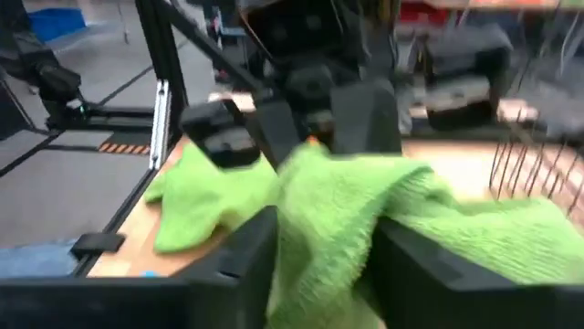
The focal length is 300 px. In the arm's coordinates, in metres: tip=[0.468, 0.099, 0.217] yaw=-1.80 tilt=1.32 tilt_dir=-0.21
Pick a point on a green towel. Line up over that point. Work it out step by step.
Green towel: at (331, 192)
Where the gripper would land: (323, 217)
Offset right in the image ≈ 0.001 m
Offset up in the image ≈ -0.010 m (as if seen from straight overhead; perspective puts the point's pixel above the landing spot)
Image right, in the arm's axes = (cos(yaw), sin(yaw)) = (cos(-1.80), sin(-1.80)) = (-0.227, -0.974)
Image up, in the arm's axes = (-sin(yaw), cos(yaw)) = (0.974, -0.227)
Move = offset right · image right + offset up · image up = 0.001 · (-0.227, -0.974) + (-0.010) · (0.974, -0.227) = (-0.010, 0.001) m
New position = tip + move = (0.468, 0.099) + (-0.010, 0.001) = (0.458, 0.100) m
Length of the move = √((-0.010)² + 0.001²) = 0.010 m
Lined up before moving (within 0.02 m)? 0.010 < 0.02, so yes
